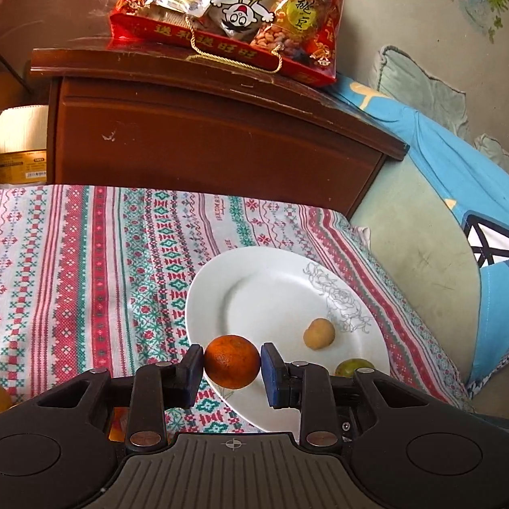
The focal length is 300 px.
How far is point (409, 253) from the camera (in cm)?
37.8
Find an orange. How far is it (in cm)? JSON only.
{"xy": [232, 361], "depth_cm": 13.7}
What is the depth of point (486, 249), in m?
0.264
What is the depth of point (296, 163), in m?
0.368
